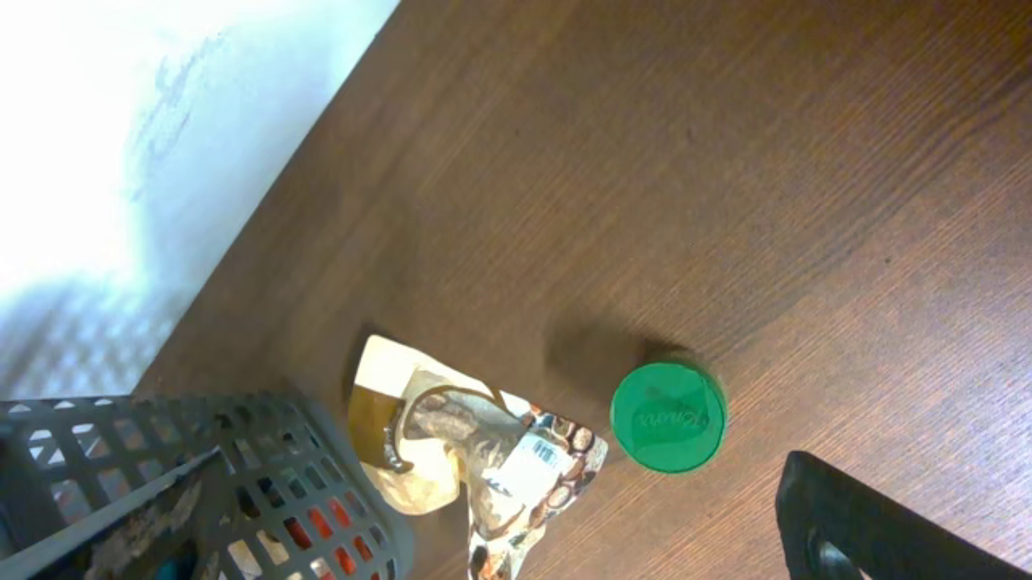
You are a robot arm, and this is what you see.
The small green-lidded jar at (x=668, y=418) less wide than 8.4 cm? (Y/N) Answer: Y
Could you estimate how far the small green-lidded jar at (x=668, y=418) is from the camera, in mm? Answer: 306
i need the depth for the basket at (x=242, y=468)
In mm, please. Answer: 377
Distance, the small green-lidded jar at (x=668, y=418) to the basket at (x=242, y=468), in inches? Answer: 11.8
